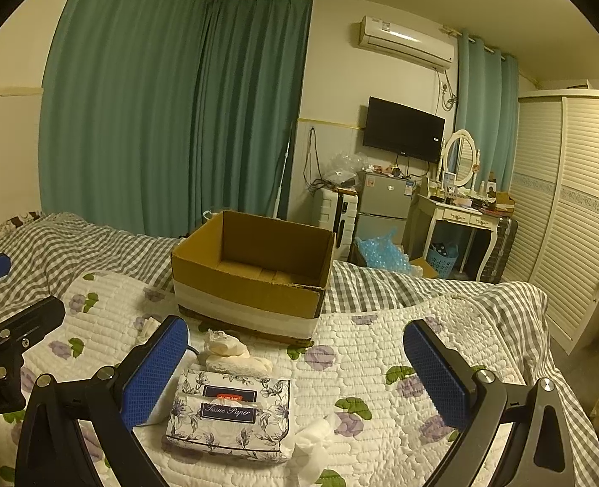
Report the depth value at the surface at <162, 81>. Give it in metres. 1.28
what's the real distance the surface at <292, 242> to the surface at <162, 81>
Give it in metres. 1.59
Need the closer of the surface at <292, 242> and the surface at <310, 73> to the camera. surface at <292, 242>
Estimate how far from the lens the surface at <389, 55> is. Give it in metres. 1.71
